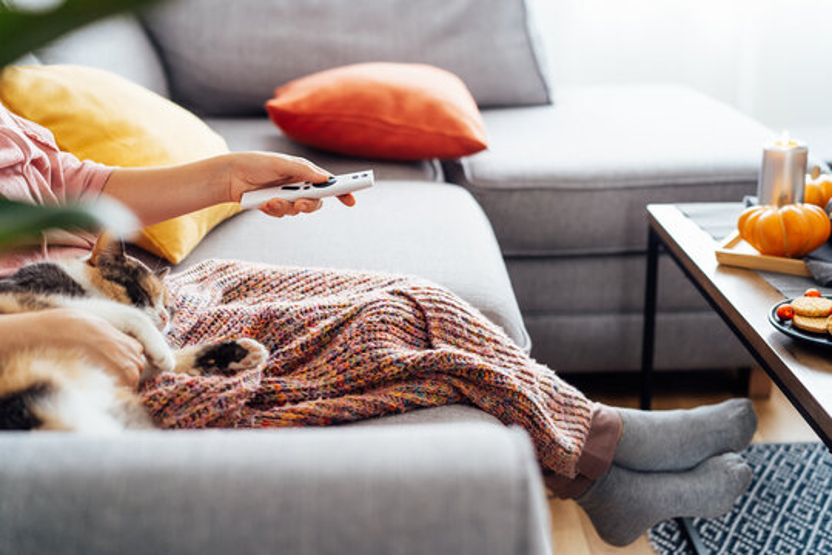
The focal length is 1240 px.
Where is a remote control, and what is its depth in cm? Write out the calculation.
Pixel: (310, 190)
Edges: (241, 201), (372, 179)
Size in the image = sqrt((372 - 241)^2 + (201 - 179)^2) = 133 px
True size ≈ 19.2 cm
Distance from the camera = focal length * true size / size in the image = 1240 * 19.2 / 133 = 179.0 cm
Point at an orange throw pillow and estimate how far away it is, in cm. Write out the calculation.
Pixel: (381, 111)
Edges: (267, 104), (481, 119)
Size in the image = sqrt((481 - 267)^2 + (119 - 104)^2) = 215 px
True size ≈ 43.9 cm
Distance from the camera = focal length * true size / size in the image = 1240 * 43.9 / 215 = 253.2 cm
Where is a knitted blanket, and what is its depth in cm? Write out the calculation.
Pixel: (355, 356)
Edges: (173, 329), (589, 403)
Size in the image = sqrt((589 - 173)^2 + (403 - 329)^2) = 423 px
True size ≈ 56.7 cm
Distance from the camera = focal length * true size / size in the image = 1240 * 56.7 / 423 = 166.2 cm
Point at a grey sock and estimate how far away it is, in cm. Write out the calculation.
Pixel: (663, 497)
Edges: (587, 514), (751, 475)
Size in the image = sqrt((751 - 587)^2 + (514 - 475)^2) = 169 px
True size ≈ 25.4 cm
Distance from the camera = focal length * true size / size in the image = 1240 * 25.4 / 169 = 186.4 cm
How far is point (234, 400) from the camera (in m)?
1.54
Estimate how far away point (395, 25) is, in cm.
296.3
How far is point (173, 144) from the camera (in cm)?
218.1
